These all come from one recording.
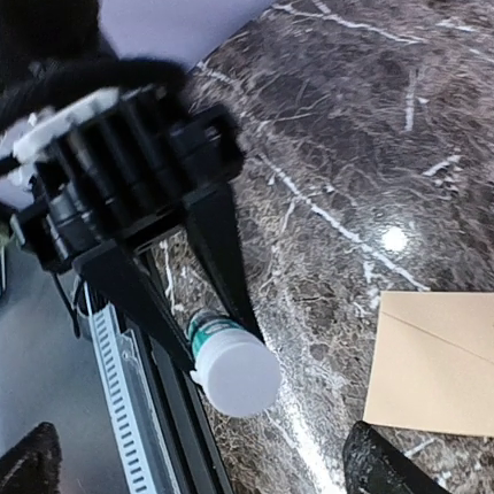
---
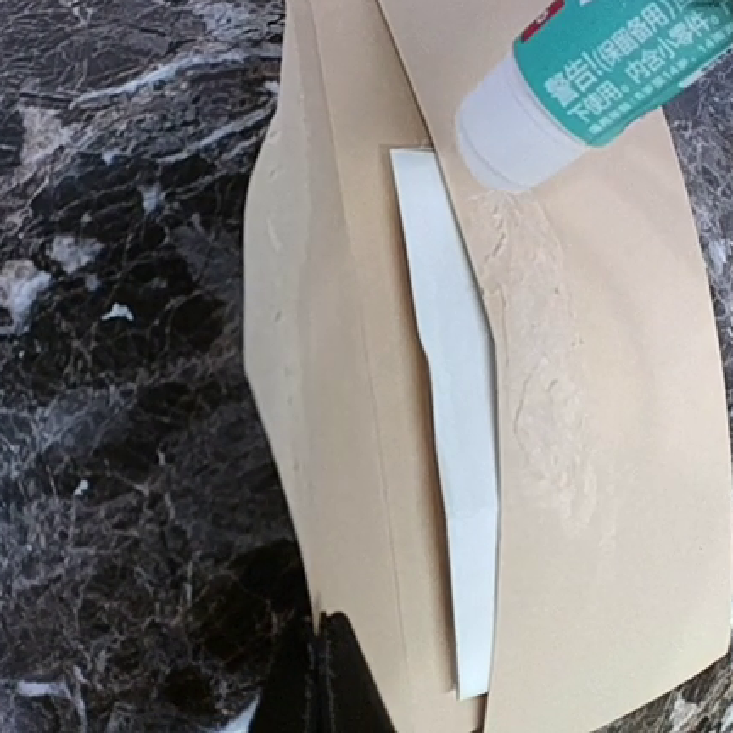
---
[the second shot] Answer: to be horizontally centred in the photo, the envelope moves left.
